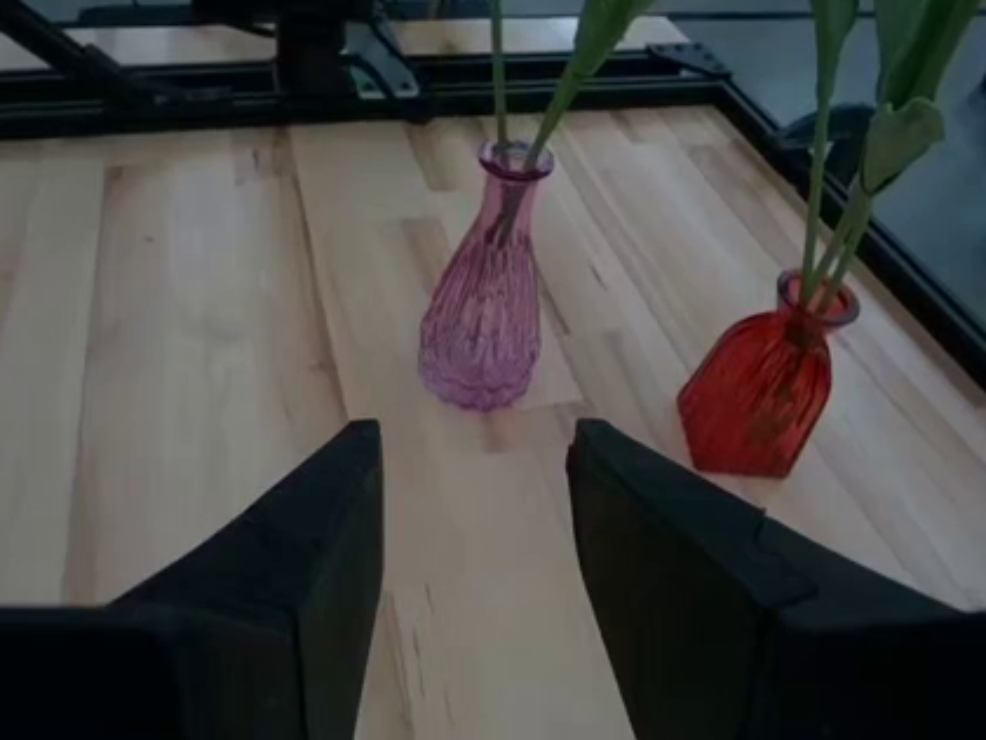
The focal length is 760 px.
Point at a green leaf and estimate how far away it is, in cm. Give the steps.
Location: (907, 130)
Endpoints: (874, 118), (913, 162)
Span in pixels = √((913 - 874)² + (162 - 118)²) = 59 px
Physical span ≈ 1.8 cm
Distance = focal length × physical span / span in pixels = 760 × 1.8 / 59 = 23.2 cm
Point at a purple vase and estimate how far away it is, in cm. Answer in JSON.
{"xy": [480, 330], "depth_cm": 39.3}
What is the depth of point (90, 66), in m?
0.541
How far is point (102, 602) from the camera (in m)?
0.325
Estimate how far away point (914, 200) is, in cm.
212.3
